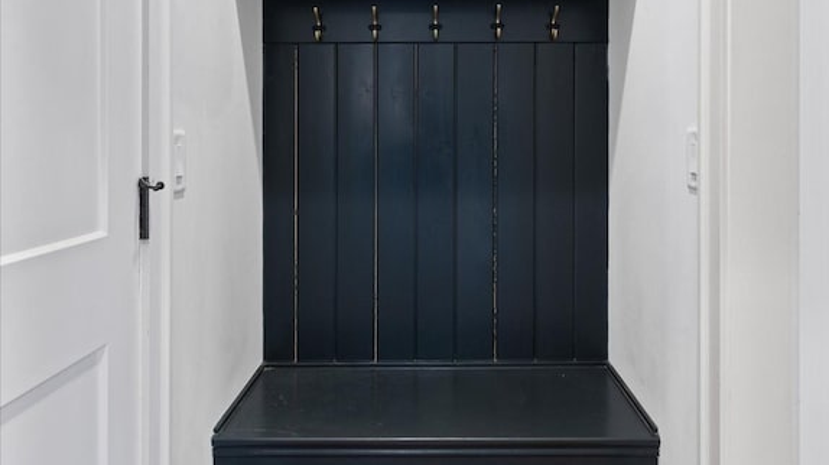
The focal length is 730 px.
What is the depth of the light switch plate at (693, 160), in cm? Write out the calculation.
Edge pixels: (692, 127), (692, 193)
Actual size ≈ 14.5 cm
Size in pixels = 193 − 127 = 66 px
Distance from the camera = focal length × actual size ÷ size in pixels = 730 × 14.5 ÷ 66 = 160.4 cm
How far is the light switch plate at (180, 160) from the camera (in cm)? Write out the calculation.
Edge pixels: (179, 131), (179, 197)
Actual size ≈ 14.7 cm
Size in pixels = 197 − 131 = 66 px
Distance from the camera = focal length × actual size ÷ size in pixels = 730 × 14.7 ÷ 66 = 162.6 cm
